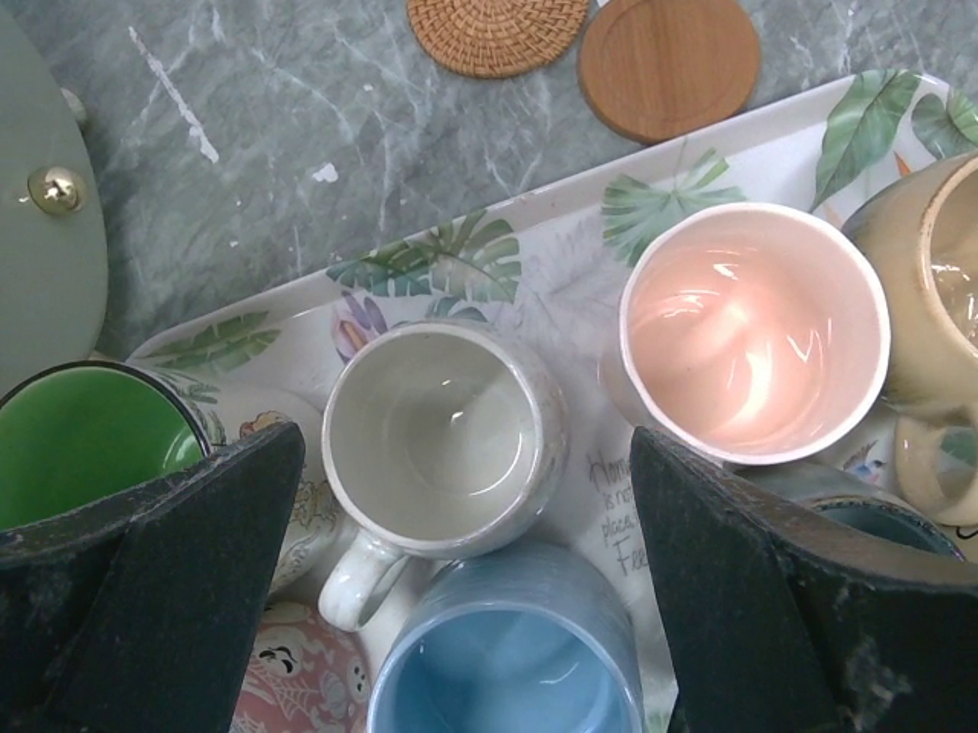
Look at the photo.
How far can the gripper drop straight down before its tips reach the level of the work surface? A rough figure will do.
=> 148mm
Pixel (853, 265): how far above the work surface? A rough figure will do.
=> 95mm
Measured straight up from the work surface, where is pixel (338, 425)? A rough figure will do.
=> 91mm
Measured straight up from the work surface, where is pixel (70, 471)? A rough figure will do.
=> 78mm
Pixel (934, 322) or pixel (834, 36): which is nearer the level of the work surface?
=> Pixel (834, 36)
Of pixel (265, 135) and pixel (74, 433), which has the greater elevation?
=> Pixel (74, 433)
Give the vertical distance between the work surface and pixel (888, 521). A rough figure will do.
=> 90mm
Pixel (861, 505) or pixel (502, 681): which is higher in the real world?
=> Pixel (861, 505)
